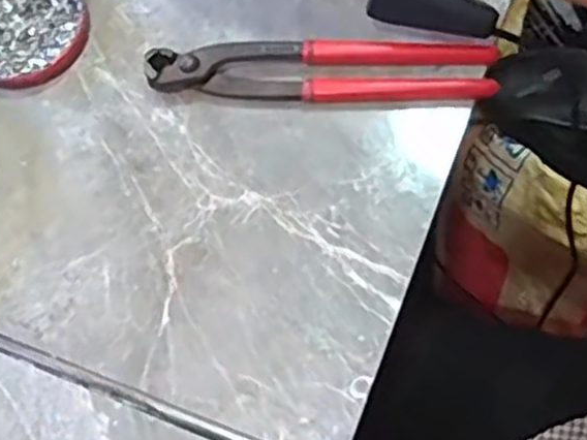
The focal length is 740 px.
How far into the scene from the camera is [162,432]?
14.86 inches

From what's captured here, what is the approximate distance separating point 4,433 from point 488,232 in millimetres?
499

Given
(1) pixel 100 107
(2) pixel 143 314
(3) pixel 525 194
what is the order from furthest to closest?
(3) pixel 525 194, (1) pixel 100 107, (2) pixel 143 314

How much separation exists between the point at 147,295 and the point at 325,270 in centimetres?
9.7

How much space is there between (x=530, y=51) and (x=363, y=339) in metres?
0.364

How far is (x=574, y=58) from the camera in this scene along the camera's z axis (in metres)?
0.624

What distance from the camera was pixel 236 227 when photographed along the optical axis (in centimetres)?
40.9

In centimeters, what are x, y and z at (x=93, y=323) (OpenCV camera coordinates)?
(-10.6, 5.5, 39.6)

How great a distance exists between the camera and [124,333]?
393mm

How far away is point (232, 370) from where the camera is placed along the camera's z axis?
385 mm

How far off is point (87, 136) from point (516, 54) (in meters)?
0.388

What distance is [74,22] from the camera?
44.8 centimetres

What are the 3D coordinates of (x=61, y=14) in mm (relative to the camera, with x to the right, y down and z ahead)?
(-139, -123, 450)

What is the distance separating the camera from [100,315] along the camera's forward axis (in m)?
0.397

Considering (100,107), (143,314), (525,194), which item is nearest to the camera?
(143,314)

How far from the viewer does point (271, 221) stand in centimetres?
40.9

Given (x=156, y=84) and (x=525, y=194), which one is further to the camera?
(x=525, y=194)

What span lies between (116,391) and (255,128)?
16.4 cm

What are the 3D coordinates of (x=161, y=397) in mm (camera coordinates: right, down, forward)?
(-68, 91, 382)

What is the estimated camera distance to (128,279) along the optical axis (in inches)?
15.85

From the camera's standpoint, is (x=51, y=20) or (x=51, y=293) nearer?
(x=51, y=293)

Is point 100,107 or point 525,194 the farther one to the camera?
point 525,194

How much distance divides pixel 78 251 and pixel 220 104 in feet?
0.381
